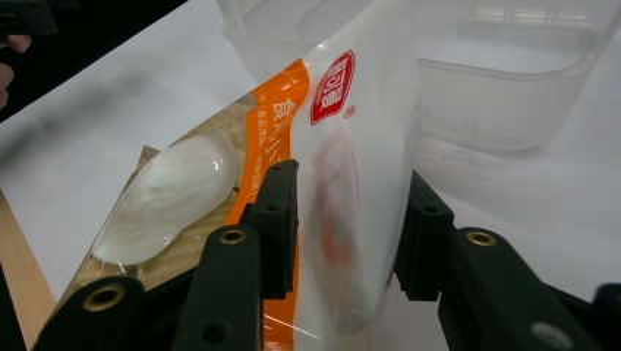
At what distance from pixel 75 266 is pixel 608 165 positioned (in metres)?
0.292

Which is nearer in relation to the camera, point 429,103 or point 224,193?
point 429,103

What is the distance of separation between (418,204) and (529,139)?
0.321 feet

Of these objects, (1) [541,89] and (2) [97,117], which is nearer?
(1) [541,89]

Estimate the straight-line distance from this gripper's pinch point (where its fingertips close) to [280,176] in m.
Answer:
0.025

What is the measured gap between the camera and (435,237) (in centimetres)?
7.7

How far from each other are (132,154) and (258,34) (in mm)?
143

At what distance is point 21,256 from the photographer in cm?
25.0

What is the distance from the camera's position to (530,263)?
0.407ft

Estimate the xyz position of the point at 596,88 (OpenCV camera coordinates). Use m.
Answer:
(0.151, -0.046, 0.166)

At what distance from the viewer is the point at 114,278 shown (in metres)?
0.061

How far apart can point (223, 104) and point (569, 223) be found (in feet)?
0.793

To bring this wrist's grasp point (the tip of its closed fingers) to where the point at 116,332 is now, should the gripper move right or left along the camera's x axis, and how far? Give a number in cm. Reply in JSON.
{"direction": "left", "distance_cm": 3.9}

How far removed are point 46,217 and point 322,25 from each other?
249mm

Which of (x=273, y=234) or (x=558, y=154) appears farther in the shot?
(x=558, y=154)

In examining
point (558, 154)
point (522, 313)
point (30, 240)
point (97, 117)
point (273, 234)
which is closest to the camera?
point (522, 313)

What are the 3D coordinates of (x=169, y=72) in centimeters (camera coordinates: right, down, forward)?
(-15.3, -11.4, 34.5)

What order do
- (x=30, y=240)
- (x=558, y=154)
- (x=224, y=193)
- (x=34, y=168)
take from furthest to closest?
1. (x=34, y=168)
2. (x=30, y=240)
3. (x=224, y=193)
4. (x=558, y=154)

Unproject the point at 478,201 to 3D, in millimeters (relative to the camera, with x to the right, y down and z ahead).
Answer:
(79, 11, 147)

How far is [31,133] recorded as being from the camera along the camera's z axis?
346mm

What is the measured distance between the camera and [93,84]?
389 millimetres

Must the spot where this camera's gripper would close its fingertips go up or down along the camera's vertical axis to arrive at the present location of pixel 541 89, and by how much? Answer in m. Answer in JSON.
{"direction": "up", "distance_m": 0.040}

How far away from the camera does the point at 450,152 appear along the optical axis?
0.554 feet

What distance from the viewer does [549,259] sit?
123 millimetres

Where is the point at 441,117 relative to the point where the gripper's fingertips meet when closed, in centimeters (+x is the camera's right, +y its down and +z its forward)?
(5.8, -3.8, 4.7)

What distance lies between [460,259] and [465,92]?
0.316 ft

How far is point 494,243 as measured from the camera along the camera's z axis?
0.068m
